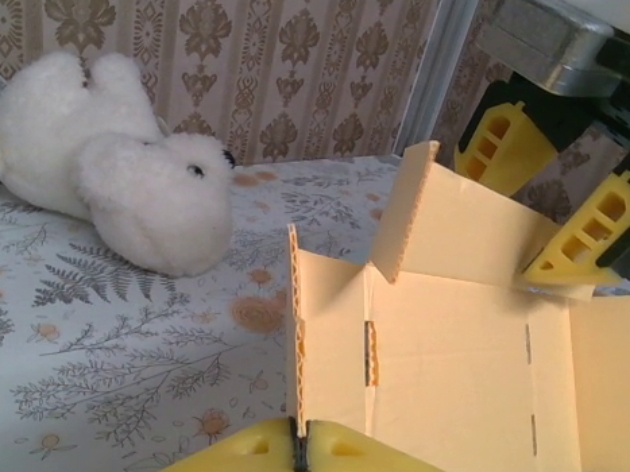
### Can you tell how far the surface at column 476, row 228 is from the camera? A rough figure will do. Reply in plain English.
The surface at column 476, row 228 lies at roughly 20 cm from the camera.

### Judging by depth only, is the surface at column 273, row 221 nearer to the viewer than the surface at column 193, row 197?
no

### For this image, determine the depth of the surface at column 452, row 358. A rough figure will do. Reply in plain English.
In this image, the depth of the surface at column 452, row 358 is roughly 19 cm.

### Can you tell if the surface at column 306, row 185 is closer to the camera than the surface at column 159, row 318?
no

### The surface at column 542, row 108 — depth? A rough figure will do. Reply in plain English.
The surface at column 542, row 108 lies at roughly 25 cm from the camera.

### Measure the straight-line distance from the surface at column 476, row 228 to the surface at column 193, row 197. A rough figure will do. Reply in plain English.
The estimated distance from the surface at column 193, row 197 to the surface at column 476, row 228 is 25 cm.

